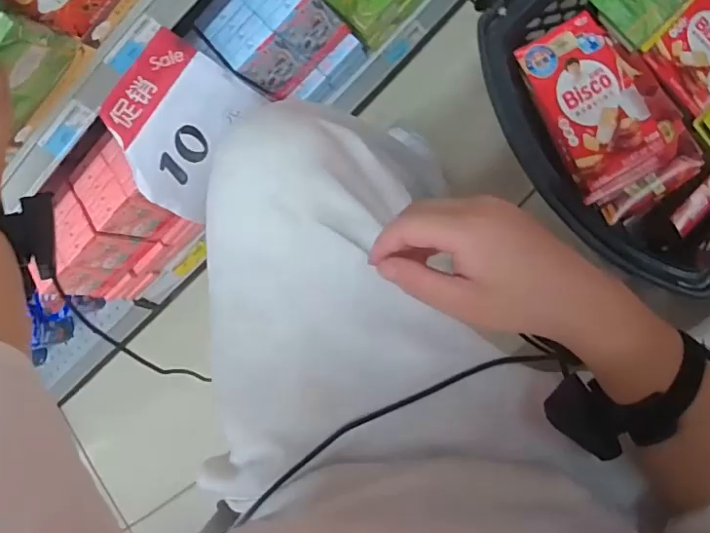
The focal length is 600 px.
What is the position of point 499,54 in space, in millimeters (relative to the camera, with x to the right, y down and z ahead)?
(157, -209, 581)

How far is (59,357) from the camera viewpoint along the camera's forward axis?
1.122m

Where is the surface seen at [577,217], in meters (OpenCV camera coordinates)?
(0.215, -0.039, 0.548)

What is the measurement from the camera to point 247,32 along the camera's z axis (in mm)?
728

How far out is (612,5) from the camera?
624 millimetres

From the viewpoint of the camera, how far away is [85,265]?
0.870 metres

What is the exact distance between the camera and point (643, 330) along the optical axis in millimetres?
328

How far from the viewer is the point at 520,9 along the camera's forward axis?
1.894 ft

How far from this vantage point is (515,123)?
580mm

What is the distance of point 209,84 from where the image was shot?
716 millimetres

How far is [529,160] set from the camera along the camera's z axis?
57.0cm
